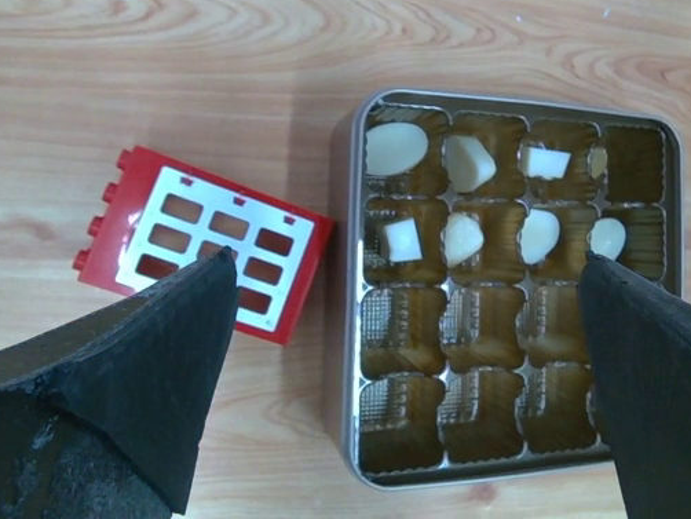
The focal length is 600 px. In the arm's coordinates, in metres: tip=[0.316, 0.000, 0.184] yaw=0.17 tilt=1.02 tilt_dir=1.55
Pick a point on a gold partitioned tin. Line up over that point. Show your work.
Gold partitioned tin: pixel (460, 402)
Going straight down, the gripper lands at: (318, 257)
Offset right in the image ~ 0.082 m
Offset up in the image ~ -0.078 m
Image right, in the arm's axes = (cos(yaw), sin(yaw)) = (cos(0.17), sin(0.17)) = (0.986, 0.169)
Image up, in the arm's axes = (-sin(yaw), cos(yaw)) = (-0.169, 0.986)
Move = offset right * image right + offset up * image up = 0.082 * (0.986, 0.169) + (-0.078) * (-0.169, 0.986) = (0.094, -0.063) m
Target = tip + move = (0.316, 0.000) + (0.094, -0.063) = (0.410, -0.063) m
Length of the move = sqrt(0.094**2 + (-0.063)**2) = 0.113 m
Lined up before moving (within 0.02 m)? 0.113 >= 0.02, so no
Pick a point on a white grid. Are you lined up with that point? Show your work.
White grid: pixel (176, 185)
Going straight down, the gripper lands at: (318, 257)
Offset right in the image ~ -0.065 m
Offset up in the image ~ 0.031 m
Image right, in the arm's axes = (cos(yaw), sin(yaw)) = (cos(0.17), sin(0.17)) = (0.986, 0.169)
Image up, in the arm's axes = (-sin(yaw), cos(yaw)) = (-0.169, 0.986)
Move = offset right * image right + offset up * image up = -0.065 * (0.986, 0.169) + 0.031 * (-0.169, 0.986) = (-0.069, 0.020) m
Target = tip + move = (0.316, 0.000) + (-0.069, 0.020) = (0.247, 0.020) m
Length of the move = sqrt((-0.069)**2 + 0.020**2) = 0.072 m
Lined up (within 0.02 m)? 0.072 >= 0.02, so no
